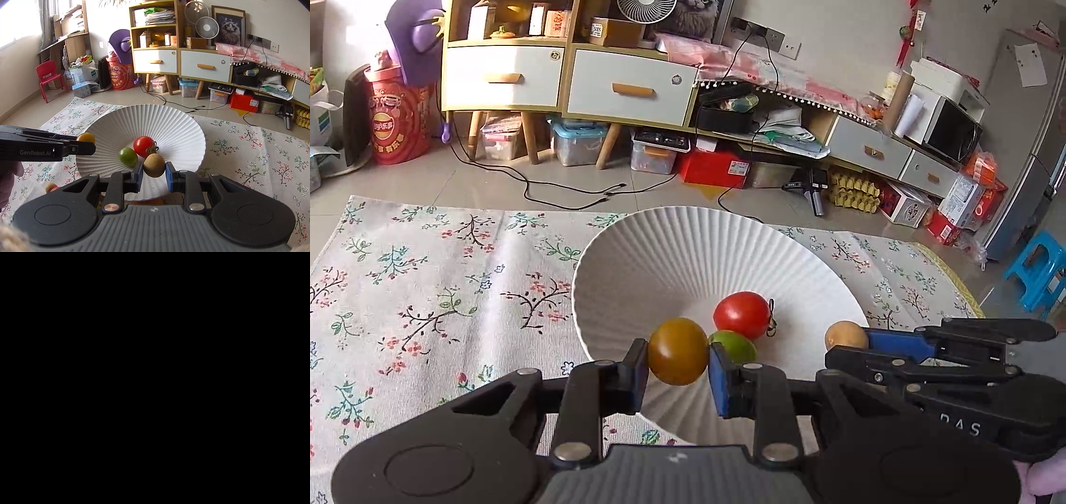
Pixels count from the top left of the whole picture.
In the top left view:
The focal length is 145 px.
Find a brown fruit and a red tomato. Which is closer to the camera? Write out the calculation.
Brown fruit: pixel (154, 165), depth: about 13.9 cm
Red tomato: pixel (144, 146), depth: about 21.9 cm
Comparison: 13.9 < 21.9
Closer: brown fruit
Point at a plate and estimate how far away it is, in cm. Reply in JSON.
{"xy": [186, 124], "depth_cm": 25.4}
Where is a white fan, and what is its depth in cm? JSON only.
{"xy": [206, 27], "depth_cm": 80.3}
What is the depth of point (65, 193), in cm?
5.8
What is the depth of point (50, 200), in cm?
4.8
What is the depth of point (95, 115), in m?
0.372
